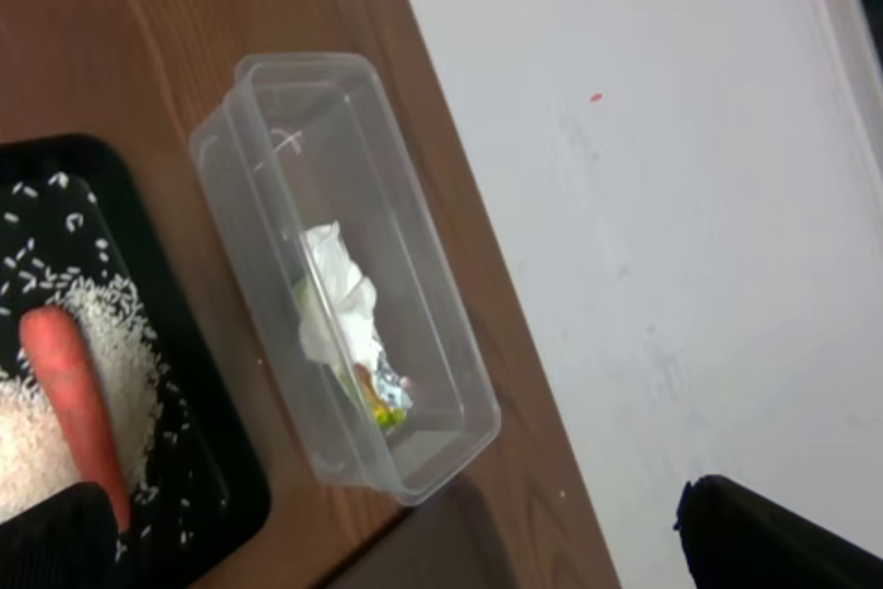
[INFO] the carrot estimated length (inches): 5.4
